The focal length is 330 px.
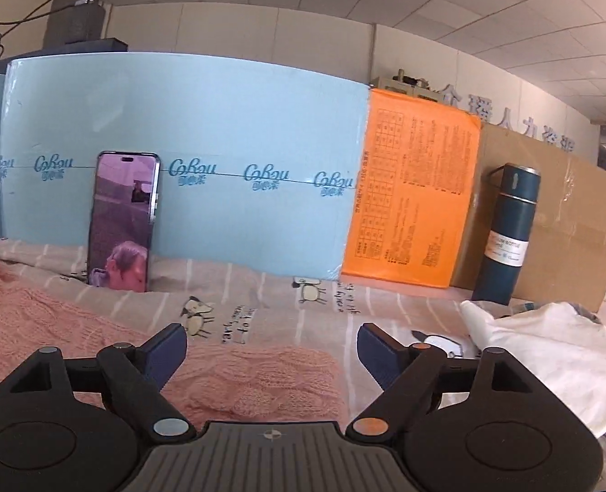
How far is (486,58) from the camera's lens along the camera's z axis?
316.1 centimetres

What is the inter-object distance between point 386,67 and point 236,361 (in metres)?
3.90

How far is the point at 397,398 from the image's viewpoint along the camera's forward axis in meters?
0.07

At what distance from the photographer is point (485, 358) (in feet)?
0.28

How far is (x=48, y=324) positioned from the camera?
205 mm

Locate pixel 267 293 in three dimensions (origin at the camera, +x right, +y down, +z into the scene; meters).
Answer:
(-0.030, 0.041, 0.292)

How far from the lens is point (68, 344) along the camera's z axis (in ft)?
0.63

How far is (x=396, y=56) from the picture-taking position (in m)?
3.31

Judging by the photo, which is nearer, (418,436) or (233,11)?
(418,436)

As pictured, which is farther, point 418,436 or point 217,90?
point 217,90

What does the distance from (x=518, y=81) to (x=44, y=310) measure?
15.478 ft

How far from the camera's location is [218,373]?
19.1 centimetres

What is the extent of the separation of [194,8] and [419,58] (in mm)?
2694

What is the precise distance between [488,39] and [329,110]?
13.811 feet

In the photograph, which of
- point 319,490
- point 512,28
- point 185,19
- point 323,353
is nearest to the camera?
point 319,490

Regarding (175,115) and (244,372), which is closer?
(244,372)

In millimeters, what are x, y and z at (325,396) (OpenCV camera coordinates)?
(14, 86, 181)

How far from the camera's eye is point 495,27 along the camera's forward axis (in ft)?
9.19

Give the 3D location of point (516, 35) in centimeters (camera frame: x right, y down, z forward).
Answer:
(254.6, -239.6, 276.0)

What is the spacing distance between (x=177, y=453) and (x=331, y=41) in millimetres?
4078

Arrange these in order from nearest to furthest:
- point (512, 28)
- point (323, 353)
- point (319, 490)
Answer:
point (319, 490), point (323, 353), point (512, 28)

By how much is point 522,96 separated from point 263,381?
15.129ft

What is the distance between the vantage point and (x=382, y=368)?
11.1cm
